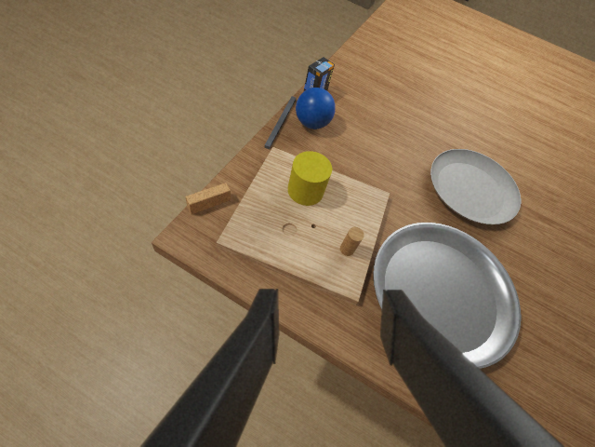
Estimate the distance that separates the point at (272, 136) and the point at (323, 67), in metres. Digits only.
0.153
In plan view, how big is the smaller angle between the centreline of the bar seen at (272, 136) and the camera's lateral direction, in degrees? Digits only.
71
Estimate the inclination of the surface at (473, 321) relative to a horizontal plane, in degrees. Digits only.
0
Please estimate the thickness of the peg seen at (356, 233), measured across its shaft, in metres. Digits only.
0.021
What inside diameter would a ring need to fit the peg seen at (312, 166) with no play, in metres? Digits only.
0.055
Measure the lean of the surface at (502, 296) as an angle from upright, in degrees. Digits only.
59
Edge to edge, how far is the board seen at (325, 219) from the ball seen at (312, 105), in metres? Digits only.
0.065
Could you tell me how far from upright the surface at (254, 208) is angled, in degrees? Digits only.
90
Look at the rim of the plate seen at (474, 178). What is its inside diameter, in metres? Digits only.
0.152
